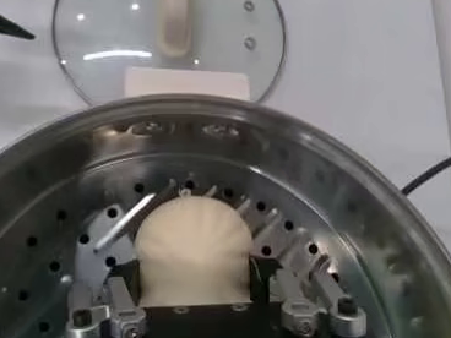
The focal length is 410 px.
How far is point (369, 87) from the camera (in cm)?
48.9
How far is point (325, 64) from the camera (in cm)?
49.3
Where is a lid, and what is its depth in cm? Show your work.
Location: (110, 21)
Edge pixels: (53, 24), (282, 21)
Size in the image = sqrt((282 - 53)**2 + (24 - 21)**2) = 229 px
Actual size ~ 27.6 cm
Distance from the camera = focal length * actual size / size in the image = 410 * 27.6 / 229 = 49.4 cm
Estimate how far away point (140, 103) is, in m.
0.225
